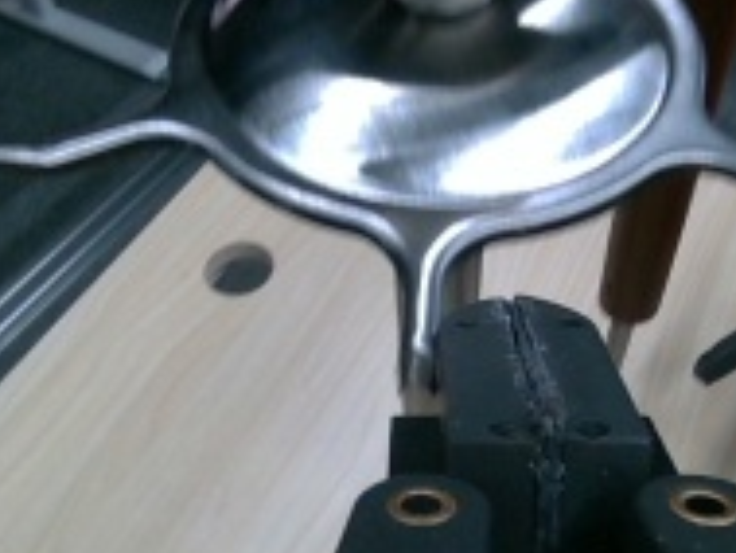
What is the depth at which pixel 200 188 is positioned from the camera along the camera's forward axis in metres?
0.671

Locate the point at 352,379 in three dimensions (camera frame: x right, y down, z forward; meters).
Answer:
(-0.009, 0.068, 0.554)

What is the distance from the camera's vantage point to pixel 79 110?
1.754 meters

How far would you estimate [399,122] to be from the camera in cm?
12.9

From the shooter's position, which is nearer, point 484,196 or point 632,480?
point 632,480

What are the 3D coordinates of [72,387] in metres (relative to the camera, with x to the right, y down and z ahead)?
(-0.192, 0.073, 0.566)

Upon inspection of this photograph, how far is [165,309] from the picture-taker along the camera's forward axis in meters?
0.601

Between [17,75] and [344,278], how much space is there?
1.476 meters

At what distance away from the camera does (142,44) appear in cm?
183.4

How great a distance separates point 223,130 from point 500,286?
47.5 centimetres

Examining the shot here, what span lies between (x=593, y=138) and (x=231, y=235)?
0.529 metres

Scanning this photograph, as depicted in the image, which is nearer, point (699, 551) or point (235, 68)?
point (699, 551)

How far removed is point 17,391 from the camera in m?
0.568

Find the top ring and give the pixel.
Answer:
(469, 64)

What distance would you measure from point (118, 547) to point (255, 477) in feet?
0.282

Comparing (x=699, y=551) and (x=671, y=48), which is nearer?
(x=699, y=551)

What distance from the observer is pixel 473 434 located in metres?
0.078

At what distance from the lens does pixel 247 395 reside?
1.814 ft
